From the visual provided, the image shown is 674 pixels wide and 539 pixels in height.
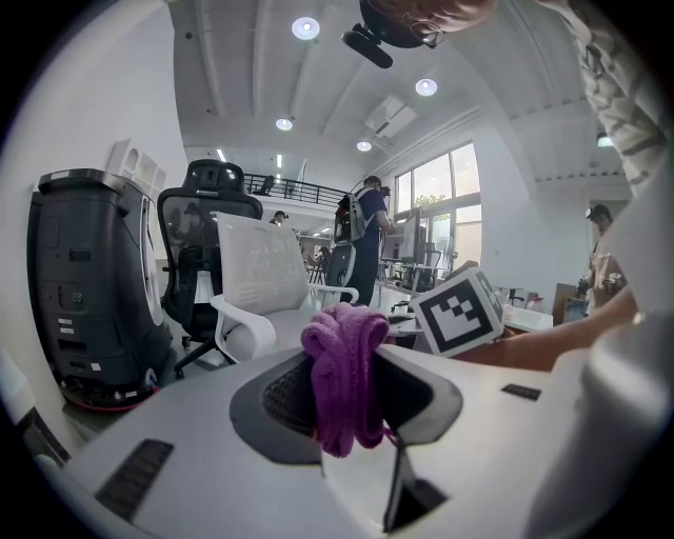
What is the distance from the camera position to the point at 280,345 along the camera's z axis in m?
0.468

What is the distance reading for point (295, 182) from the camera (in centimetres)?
549.8

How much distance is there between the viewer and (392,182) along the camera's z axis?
564.8cm

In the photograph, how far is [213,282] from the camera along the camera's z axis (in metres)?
0.638

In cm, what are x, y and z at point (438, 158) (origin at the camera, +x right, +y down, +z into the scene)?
(317.5, -352.7, 403.8)

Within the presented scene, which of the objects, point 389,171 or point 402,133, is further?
point 389,171

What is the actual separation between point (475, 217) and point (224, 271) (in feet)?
16.100

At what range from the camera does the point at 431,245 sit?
8.121ft

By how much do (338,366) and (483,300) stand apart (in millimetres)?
128

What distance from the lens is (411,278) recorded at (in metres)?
2.018

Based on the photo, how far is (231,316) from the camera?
0.320 m

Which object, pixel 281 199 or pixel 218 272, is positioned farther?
pixel 281 199

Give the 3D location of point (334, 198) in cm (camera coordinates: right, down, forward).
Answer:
(-22.3, -275.0, 600.4)

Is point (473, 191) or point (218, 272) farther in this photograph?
point (473, 191)

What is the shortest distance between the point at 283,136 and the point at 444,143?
5464 mm

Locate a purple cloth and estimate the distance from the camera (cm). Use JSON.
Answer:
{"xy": [344, 374], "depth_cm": 8.1}

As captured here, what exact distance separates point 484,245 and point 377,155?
5.297 meters

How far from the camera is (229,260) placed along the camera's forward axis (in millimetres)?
502
